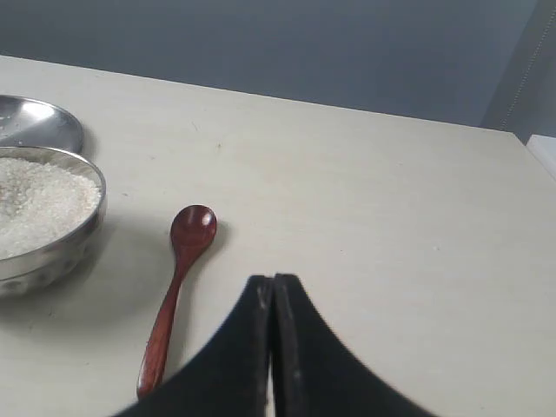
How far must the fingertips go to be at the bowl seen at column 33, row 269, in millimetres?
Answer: I'd put it at 215 millimetres.
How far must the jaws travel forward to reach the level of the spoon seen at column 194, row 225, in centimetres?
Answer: 24.2 centimetres along the approach axis.
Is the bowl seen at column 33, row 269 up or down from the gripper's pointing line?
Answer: It's down in the gripper's frame.
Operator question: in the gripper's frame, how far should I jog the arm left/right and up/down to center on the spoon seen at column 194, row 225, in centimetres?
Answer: It's 6.9 centimetres left and 8.9 centimetres down.
